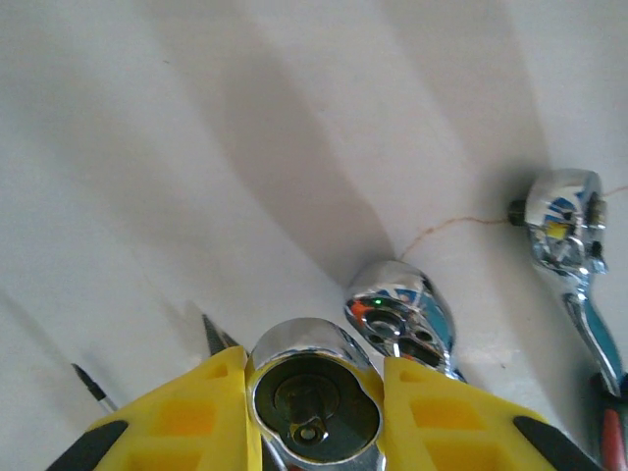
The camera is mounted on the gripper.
Query: From this vantage point, how far off is the spot at <379, 237>?
Result: 12.1 cm
Query: depth from camera for the ratchet wrench at <314, 378>
Result: 7.9 cm
Query: If you stretched a string from the spot at <305, 315> straight to the ratchet wrench at <314, 378>, how long would it be?
Result: 4.8 cm
Query: Can you tell how far the spot at <465, 130> is from the camera?
Result: 11.3 cm
Query: Length of the straight line joining the spot at <458, 140> and the spot at <379, 237>?
Result: 3.7 cm
Query: For this image, is the spot at <187, 201> less than 16 cm away from the camera?
Result: yes
Query: What's the camera depth reading for the spot at <458, 140>?
Result: 11.4 cm
